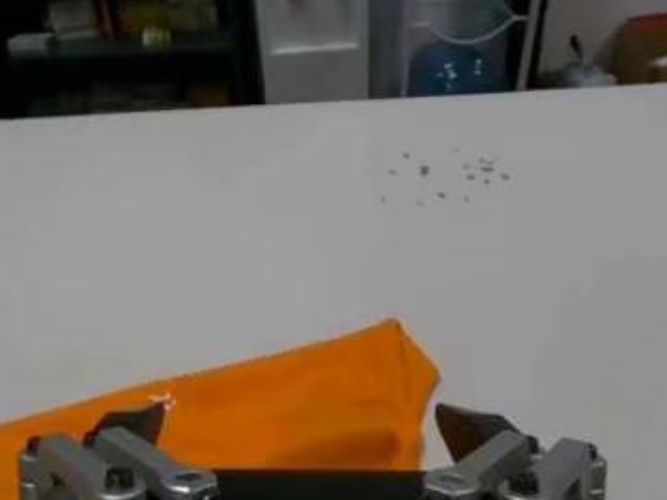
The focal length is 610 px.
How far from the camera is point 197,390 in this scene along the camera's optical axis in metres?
0.371

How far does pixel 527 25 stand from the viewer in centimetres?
171.7

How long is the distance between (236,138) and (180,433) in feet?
1.174

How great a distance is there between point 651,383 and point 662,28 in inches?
77.74

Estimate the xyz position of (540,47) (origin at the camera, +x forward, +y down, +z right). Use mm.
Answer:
(1932, -611, 619)

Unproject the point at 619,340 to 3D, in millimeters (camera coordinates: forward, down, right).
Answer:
(404, 58, 179)

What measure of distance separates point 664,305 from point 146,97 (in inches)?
74.62

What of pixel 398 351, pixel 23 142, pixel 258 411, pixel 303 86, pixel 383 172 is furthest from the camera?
pixel 303 86

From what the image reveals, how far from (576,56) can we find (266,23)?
42.08 inches

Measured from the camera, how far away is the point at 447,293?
0.440 meters

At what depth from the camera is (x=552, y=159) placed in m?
0.572

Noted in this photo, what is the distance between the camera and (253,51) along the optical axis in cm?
177.0

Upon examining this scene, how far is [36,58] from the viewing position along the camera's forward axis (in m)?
1.754

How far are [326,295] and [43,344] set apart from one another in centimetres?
20.3

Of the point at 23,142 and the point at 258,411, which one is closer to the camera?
the point at 258,411

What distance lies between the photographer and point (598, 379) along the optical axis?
37.9 centimetres

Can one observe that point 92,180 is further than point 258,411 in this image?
Yes

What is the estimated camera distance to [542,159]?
57.2cm

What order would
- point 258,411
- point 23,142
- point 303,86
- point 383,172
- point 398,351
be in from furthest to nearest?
point 303,86
point 23,142
point 383,172
point 398,351
point 258,411

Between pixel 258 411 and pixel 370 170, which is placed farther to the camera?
pixel 370 170

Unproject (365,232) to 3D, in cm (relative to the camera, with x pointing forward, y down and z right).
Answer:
(49.9, -1.4, 2.4)

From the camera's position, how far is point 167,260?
1.572 ft

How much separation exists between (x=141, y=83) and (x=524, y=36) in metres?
1.204
